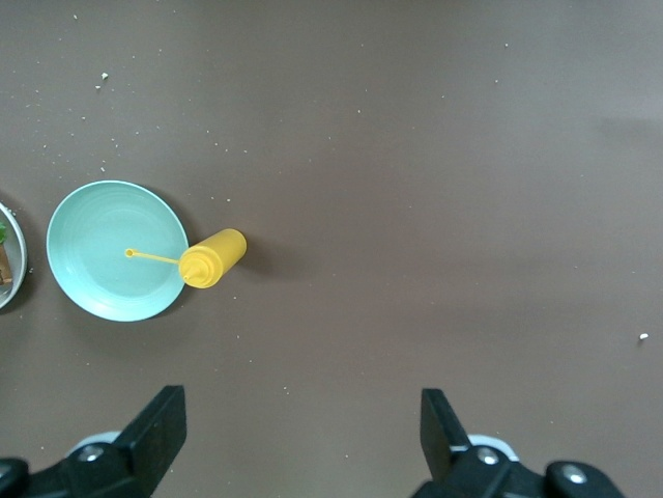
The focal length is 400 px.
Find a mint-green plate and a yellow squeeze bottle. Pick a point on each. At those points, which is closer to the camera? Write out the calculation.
Mint-green plate: pixel (105, 218), depth ≈ 55.9 cm
Yellow squeeze bottle: pixel (208, 259), depth ≈ 42.9 cm
Compare the depths: 42.9 < 55.9
Closer to the camera: yellow squeeze bottle
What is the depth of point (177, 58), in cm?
52.3
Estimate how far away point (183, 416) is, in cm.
14.9
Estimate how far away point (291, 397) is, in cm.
61.6
